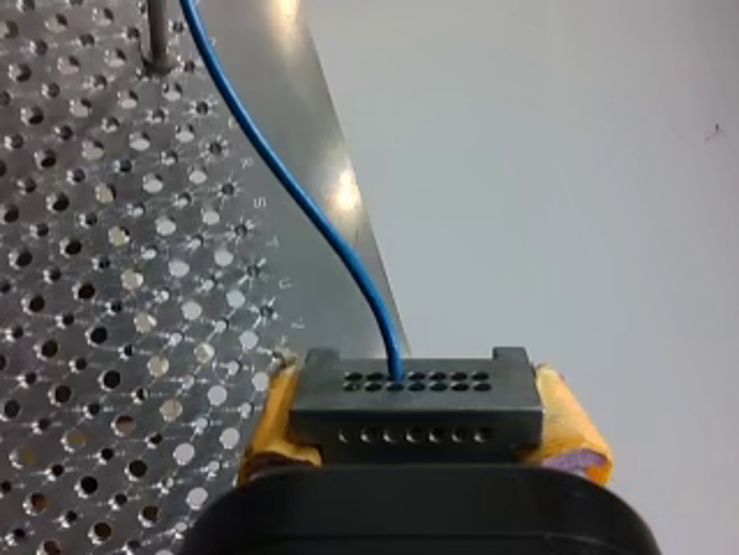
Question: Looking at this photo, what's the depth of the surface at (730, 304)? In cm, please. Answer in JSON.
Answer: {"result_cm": 112}

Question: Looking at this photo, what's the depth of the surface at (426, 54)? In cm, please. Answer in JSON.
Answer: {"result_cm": 108}

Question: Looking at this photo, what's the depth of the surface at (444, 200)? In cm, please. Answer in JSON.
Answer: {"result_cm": 104}

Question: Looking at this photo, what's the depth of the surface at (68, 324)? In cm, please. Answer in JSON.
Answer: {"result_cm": 30}

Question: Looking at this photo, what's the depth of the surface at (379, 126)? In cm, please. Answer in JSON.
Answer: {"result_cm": 104}

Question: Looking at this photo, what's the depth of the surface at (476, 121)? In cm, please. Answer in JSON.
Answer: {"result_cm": 107}

